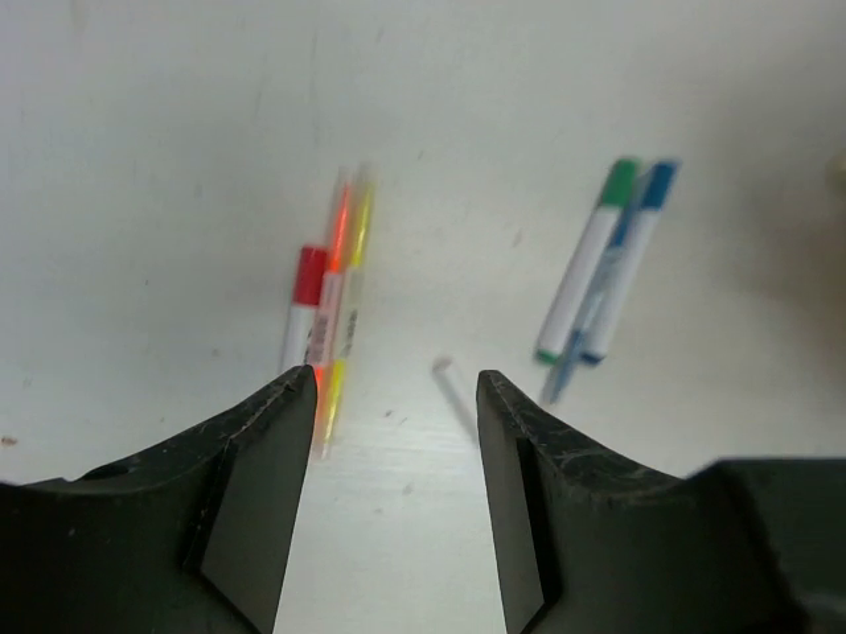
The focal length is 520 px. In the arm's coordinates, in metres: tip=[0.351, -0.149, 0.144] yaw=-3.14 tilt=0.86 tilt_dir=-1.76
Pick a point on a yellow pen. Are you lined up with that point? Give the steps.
Yellow pen: pixel (350, 297)
Where the gripper would land if lowered vertically: (352, 343)
Gap right in the image ~ -0.001 m
Gap up in the image ~ 0.024 m
Image right, in the arm's axes = (cos(yaw), sin(yaw)) = (cos(-3.14), sin(-3.14)) = (-1.000, -0.002)
Image up, in the arm's axes = (-sin(yaw), cos(yaw)) = (0.002, -1.000)
Move = gap right * image right + gap up * image up = -0.001 * (-1.000, -0.002) + 0.024 * (0.002, -1.000) = (0.001, -0.024) m
Goal = tip + move = (0.351, -0.149) + (0.001, -0.024) = (0.352, -0.173) m
Length of the move = sqrt(0.001**2 + (-0.024)**2) = 0.024 m
Lined up (within 0.02 m)? 0.024 >= 0.02, so no
